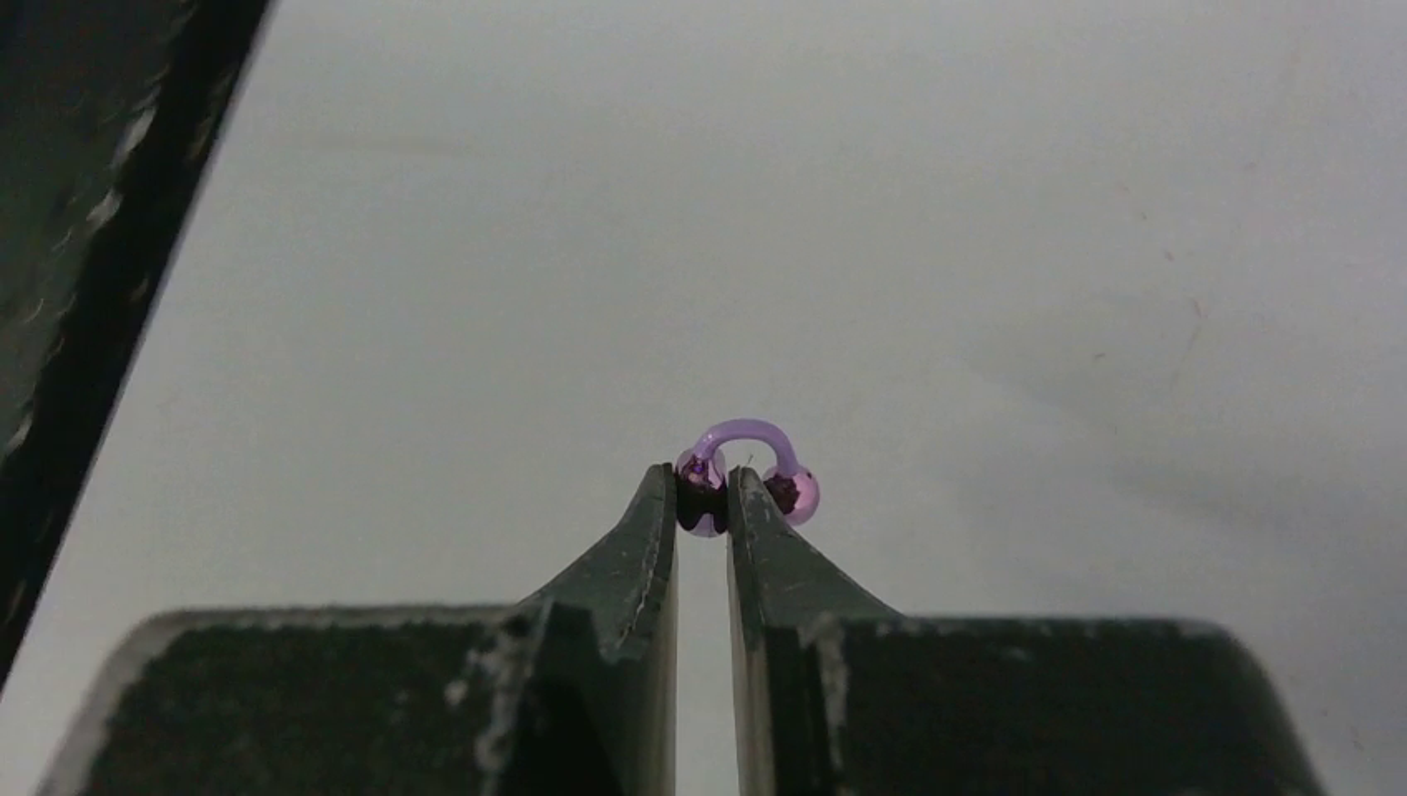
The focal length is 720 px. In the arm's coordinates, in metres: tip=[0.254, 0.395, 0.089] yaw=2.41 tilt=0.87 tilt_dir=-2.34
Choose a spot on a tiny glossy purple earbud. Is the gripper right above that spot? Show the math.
Tiny glossy purple earbud: at (701, 468)
Where the gripper would land: (697, 451)
Gap right in the picture: about -0.002 m
Gap up in the picture: about 0.004 m
Picture right, in the arm's axes = (cos(yaw), sin(yaw)) = (cos(2.41), sin(2.41)) = (-0.744, 0.668)
Picture up, in the arm's axes = (-sin(yaw), cos(yaw)) = (-0.668, -0.744)
Move = gap right * picture right + gap up * picture up = -0.002 * (-0.744, 0.668) + 0.004 * (-0.668, -0.744) = (-0.001, -0.004) m
Goal = tip + move = (0.254, 0.395) + (-0.001, -0.004) = (0.253, 0.391) m
Distance to move = sqrt((-0.001)^2 + (-0.004)^2) = 0.004 m
Lined up (within 0.02 m)? 0.004 < 0.02, so yes
